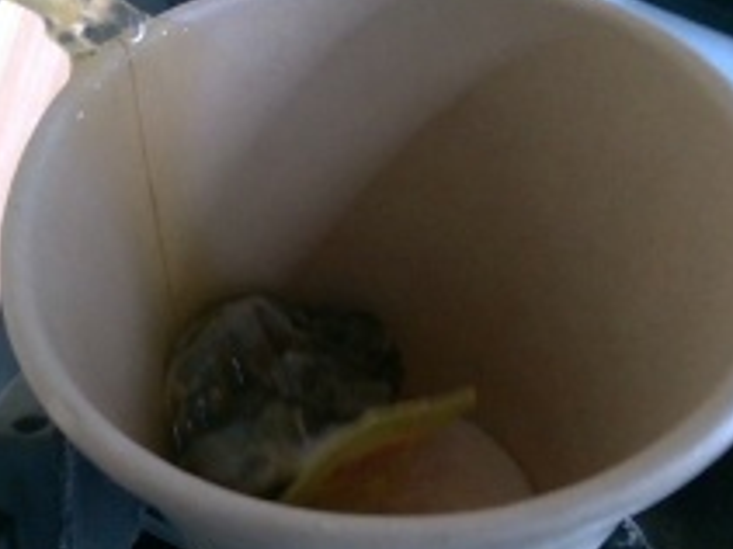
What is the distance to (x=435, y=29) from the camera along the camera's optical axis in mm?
93

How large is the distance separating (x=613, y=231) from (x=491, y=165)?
0.067 ft

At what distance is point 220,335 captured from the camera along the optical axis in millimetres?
117

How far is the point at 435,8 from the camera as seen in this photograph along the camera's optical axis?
0.091m

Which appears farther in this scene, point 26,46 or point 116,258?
point 26,46

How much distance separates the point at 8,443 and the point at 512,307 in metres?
0.080

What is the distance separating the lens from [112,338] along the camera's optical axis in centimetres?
8.5

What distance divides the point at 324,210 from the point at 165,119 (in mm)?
40

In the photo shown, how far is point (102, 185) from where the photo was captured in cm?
8.1

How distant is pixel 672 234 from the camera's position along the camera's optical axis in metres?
0.083

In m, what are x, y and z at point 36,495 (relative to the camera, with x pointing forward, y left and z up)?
(0.068, 0.031, -0.021)

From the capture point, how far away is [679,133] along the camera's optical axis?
81mm

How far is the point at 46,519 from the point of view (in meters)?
0.068

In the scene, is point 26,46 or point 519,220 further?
point 26,46

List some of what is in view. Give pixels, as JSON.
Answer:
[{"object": "lemon slice", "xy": [373, 443]}, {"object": "wet tea bag", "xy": [272, 377]}]

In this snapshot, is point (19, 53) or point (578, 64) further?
point (19, 53)

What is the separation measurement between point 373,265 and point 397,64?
0.047 metres

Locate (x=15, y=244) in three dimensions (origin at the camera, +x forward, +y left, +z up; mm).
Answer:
(64, 31, 3)
